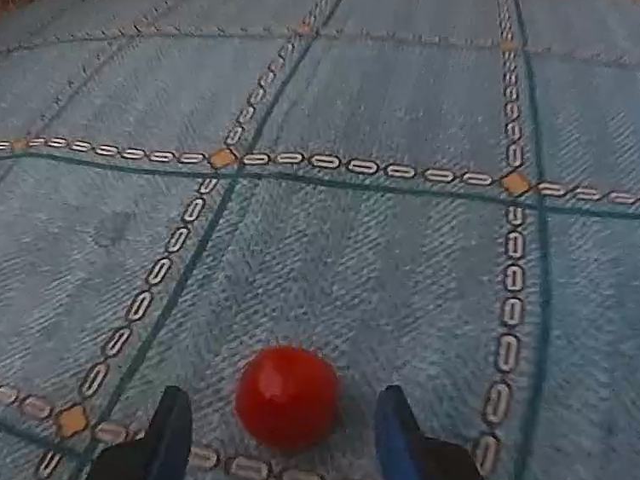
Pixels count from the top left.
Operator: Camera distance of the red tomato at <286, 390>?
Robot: about 132 mm
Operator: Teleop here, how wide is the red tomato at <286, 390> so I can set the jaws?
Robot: about 27 mm
